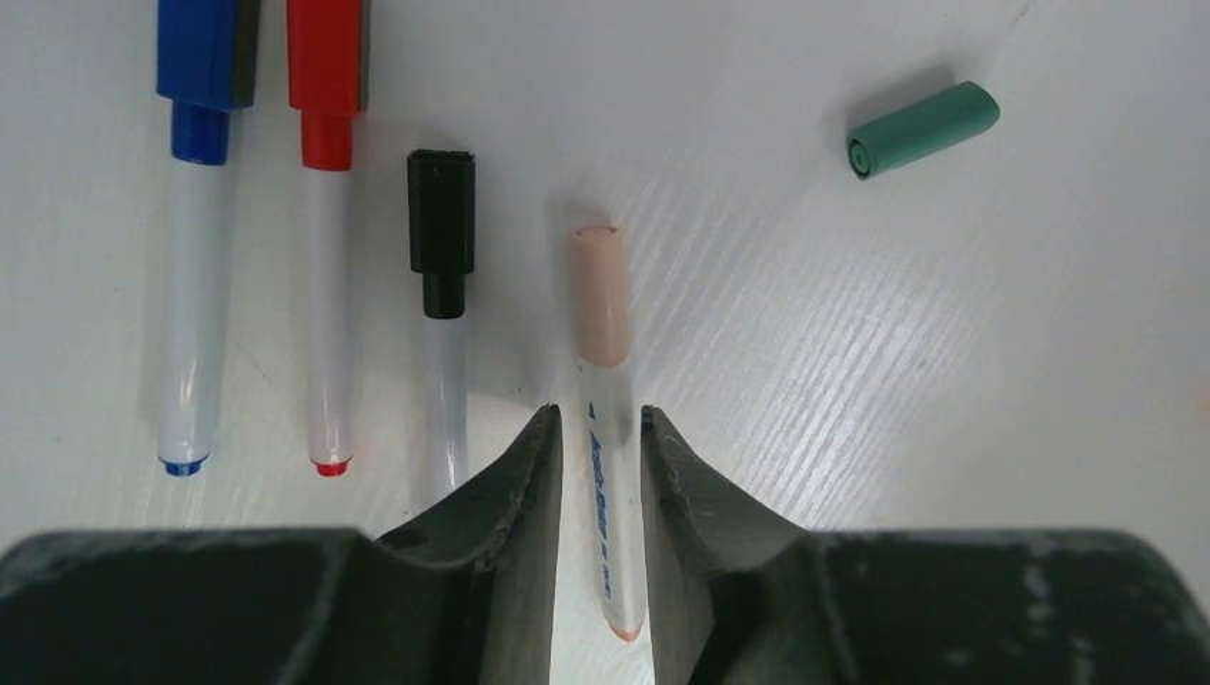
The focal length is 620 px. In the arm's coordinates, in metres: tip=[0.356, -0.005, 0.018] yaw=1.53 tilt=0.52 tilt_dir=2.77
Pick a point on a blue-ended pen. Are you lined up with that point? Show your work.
Blue-ended pen: at (207, 27)
Where the gripper would land: (597, 405)
Gap right in the image ≈ -0.066 m
Gap up in the image ≈ 0.084 m
Image right, in the arm's axes = (cos(yaw), sin(yaw)) = (cos(1.53), sin(1.53)) = (0.041, 0.999)
Image up, in the arm's axes = (-sin(yaw), cos(yaw)) = (-0.999, 0.041)
Move = gap right × image right + gap up × image up = -0.066 × (0.041, 0.999) + 0.084 × (-0.999, 0.041) = (-0.087, -0.062) m
New position = tip + move = (0.356, -0.005) + (-0.087, -0.062) = (0.269, -0.067) m
Distance to move = √((-0.087)² + (-0.062)²) = 0.107 m
Lined up (within 0.02 m)? 0.107 ≥ 0.02, so no
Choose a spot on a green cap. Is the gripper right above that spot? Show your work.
Green cap: at (951, 114)
Where the gripper would land: (597, 405)
Gap right in the image ≈ 0.079 m
Gap up in the image ≈ 0.069 m
Image right, in the arm's axes = (cos(yaw), sin(yaw)) = (cos(1.53), sin(1.53)) = (0.041, 0.999)
Image up, in the arm's axes = (-sin(yaw), cos(yaw)) = (-0.999, 0.041)
Move = gap right × image right + gap up × image up = 0.079 × (0.041, 0.999) + 0.069 × (-0.999, 0.041) = (-0.066, 0.082) m
New position = tip + move = (0.356, -0.005) + (-0.066, 0.082) = (0.290, 0.077) m
Distance to move = √((-0.066)² + 0.082²) = 0.105 m
Lined up (within 0.02 m)? 0.105 ≥ 0.02, so no
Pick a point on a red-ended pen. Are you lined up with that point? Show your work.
Red-ended pen: at (317, 60)
Where the gripper would land: (597, 405)
Gap right in the image ≈ -0.050 m
Gap up in the image ≈ 0.079 m
Image right, in the arm's axes = (cos(yaw), sin(yaw)) = (cos(1.53), sin(1.53)) = (0.041, 0.999)
Image up, in the arm's axes = (-sin(yaw), cos(yaw)) = (-0.999, 0.041)
Move = gap right × image right + gap up × image up = -0.050 × (0.041, 0.999) + 0.079 × (-0.999, 0.041) = (-0.081, -0.047) m
New position = tip + move = (0.356, -0.005) + (-0.081, -0.047) = (0.275, -0.052) m
Distance to move = √((-0.081)² + (-0.047)²) = 0.094 m
Lined up (within 0.02 m)? 0.094 ≥ 0.02, so no
